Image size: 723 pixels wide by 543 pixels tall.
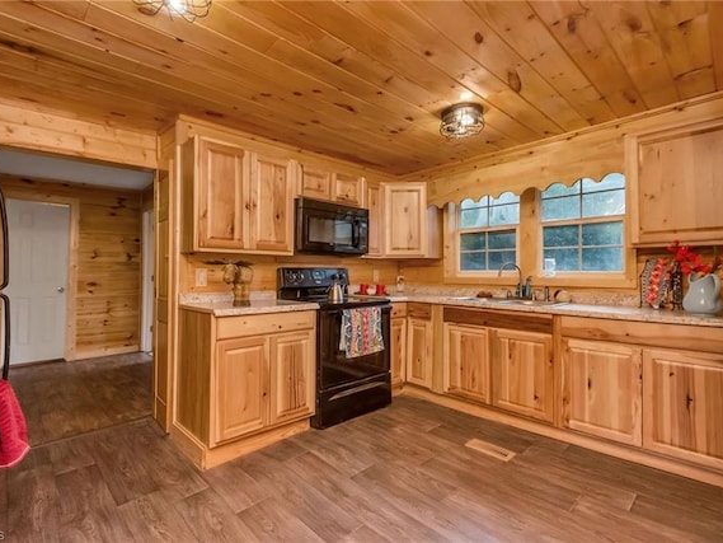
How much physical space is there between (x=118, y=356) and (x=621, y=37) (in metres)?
6.05

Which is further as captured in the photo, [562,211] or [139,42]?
[562,211]

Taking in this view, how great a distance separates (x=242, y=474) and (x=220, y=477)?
12cm

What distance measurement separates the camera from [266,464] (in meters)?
2.31

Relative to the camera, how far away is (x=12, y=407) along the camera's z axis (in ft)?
4.21

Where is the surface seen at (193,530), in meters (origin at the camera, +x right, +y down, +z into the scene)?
(-0.78, 1.20, 1.70)

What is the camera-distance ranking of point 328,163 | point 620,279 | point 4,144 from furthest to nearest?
1. point 328,163
2. point 620,279
3. point 4,144

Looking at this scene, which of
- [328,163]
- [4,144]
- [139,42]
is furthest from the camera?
[328,163]

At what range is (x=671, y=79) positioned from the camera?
219 cm

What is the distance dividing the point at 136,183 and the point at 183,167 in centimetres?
290

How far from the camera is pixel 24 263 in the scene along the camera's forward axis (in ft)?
14.9

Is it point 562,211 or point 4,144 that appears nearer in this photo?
point 4,144

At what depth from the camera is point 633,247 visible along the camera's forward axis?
259cm

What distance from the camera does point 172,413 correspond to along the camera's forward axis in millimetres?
2688

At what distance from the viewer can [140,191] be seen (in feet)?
17.5

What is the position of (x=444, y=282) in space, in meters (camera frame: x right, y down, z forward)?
(0.89, 0.12, 4.01)

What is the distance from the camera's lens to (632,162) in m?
2.54

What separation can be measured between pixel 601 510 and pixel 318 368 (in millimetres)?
1861

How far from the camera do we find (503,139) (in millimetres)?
3139

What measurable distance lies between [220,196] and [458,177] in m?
2.30

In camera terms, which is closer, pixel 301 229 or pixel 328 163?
pixel 301 229

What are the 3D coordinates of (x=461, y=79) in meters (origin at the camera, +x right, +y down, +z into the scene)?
(0.58, -1.12, 2.17)

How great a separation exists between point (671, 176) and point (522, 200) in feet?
3.79
